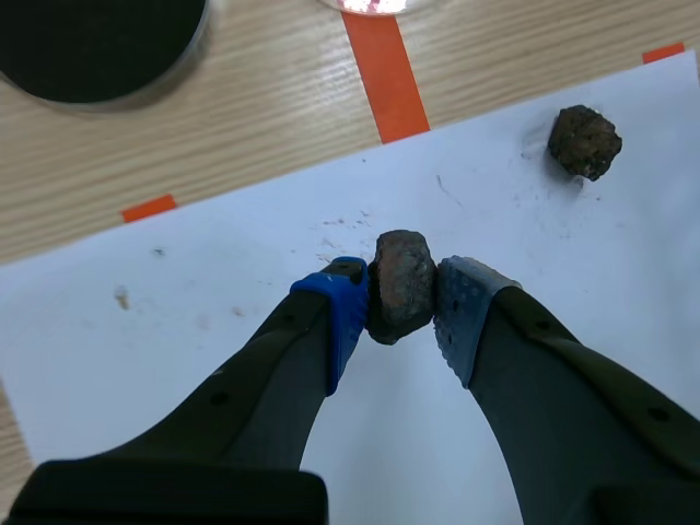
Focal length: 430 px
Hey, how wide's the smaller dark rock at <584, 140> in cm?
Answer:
approximately 2.6 centimeters
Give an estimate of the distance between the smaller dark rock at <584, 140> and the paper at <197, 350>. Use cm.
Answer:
approximately 16.4 centimeters
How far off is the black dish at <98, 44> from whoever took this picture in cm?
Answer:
approximately 14.8 centimeters
